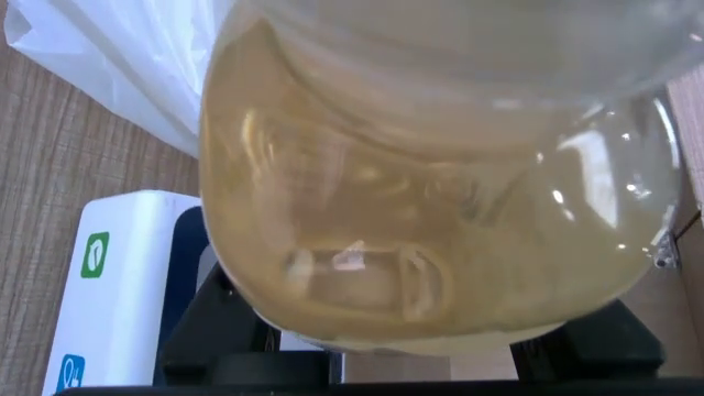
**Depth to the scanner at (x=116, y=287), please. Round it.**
~0.14 meters.

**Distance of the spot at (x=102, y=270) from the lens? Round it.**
~0.14 meters.

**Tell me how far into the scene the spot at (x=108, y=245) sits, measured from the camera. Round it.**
~0.15 meters.

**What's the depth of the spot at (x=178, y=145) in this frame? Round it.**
~0.20 meters.

